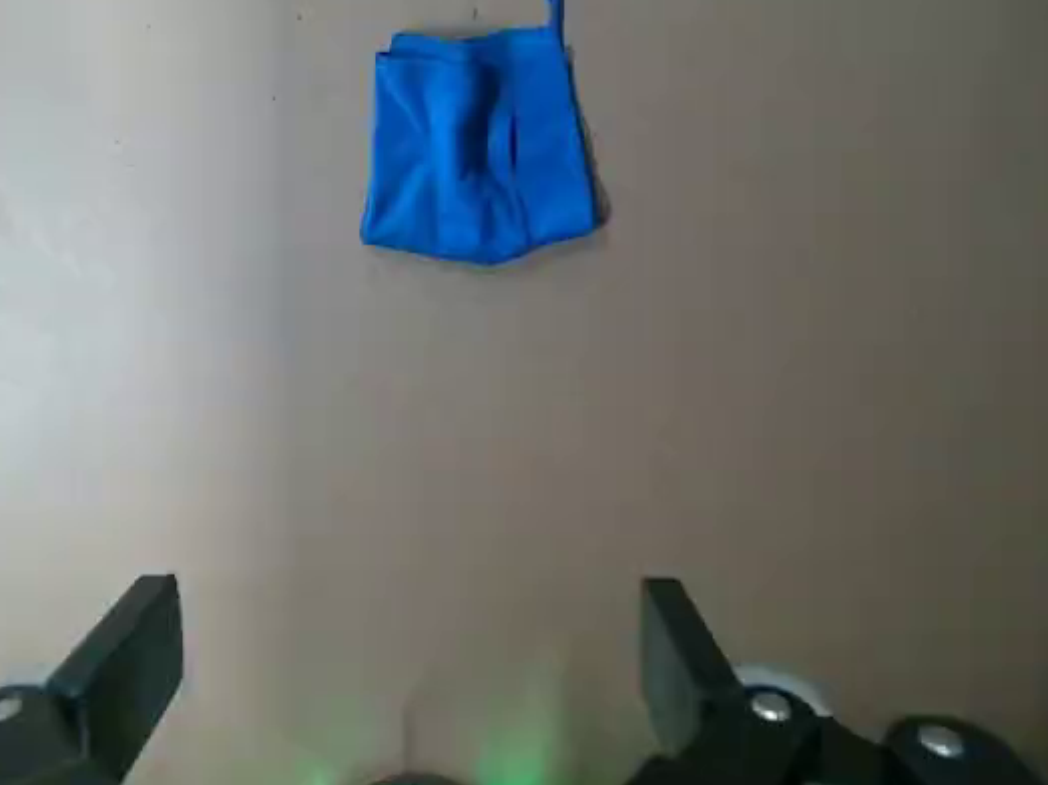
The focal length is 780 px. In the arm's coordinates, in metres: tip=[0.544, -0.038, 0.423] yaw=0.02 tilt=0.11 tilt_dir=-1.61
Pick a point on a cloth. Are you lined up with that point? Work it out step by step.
Cloth: at (480, 167)
Spot straight below the gripper: (451, 259)
Gap right in the image ≈ 0.021 m
Gap up in the image ≈ 0.064 m
Image right, in the arm's axes = (cos(yaw), sin(yaw)) = (cos(0.02), sin(0.02)) = (1.000, 0.020)
Image up, in the arm's axes = (-sin(yaw), cos(yaw)) = (-0.020, 1.000)
Move = gap right × image right + gap up × image up = 0.021 × (1.000, 0.020) + 0.064 × (-0.020, 1.000) = (0.020, 0.064) m
Goal = tip + move = (0.544, -0.038) + (0.020, 0.064) = (0.564, 0.026) m
Length of the move = √(0.020² + 0.064²) = 0.067 m
Lined up (within 0.02 m)? 0.067 ≥ 0.02, so no
